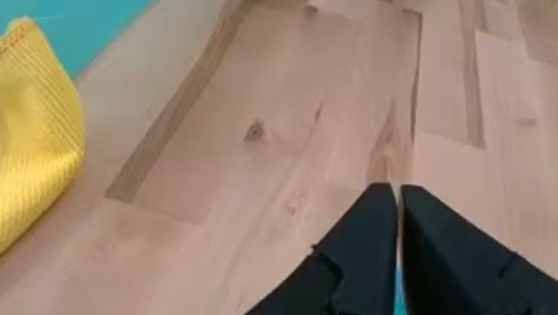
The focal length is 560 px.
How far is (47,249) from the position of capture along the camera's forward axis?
0.204 meters

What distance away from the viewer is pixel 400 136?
0.288 meters

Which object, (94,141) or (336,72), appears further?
(336,72)

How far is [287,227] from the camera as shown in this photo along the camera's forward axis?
0.233 m

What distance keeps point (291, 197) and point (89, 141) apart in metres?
0.086

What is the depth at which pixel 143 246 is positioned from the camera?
212 millimetres

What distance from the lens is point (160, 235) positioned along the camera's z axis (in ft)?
0.711

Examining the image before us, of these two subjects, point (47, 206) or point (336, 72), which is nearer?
point (47, 206)

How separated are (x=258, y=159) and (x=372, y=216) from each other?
169 millimetres

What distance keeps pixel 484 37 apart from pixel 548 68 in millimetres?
50

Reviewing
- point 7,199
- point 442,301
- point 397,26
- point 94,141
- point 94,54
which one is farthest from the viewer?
point 397,26

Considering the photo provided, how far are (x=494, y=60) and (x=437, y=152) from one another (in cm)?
11.9

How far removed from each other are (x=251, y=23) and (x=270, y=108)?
0.076 metres

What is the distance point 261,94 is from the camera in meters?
0.290

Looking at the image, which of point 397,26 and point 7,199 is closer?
point 7,199

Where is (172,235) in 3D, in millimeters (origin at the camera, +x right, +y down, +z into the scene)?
(-38, 29, 218)

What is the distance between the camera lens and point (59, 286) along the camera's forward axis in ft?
0.641

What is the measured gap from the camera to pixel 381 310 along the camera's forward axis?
0.062 m

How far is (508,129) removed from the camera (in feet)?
1.028

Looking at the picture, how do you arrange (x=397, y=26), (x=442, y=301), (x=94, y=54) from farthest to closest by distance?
(x=397, y=26) → (x=94, y=54) → (x=442, y=301)

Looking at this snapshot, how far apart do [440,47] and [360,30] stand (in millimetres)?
56

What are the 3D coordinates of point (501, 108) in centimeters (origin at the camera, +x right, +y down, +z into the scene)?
(13.5, -2.9, 32.6)

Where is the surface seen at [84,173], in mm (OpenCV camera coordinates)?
(-74, 5, 228)
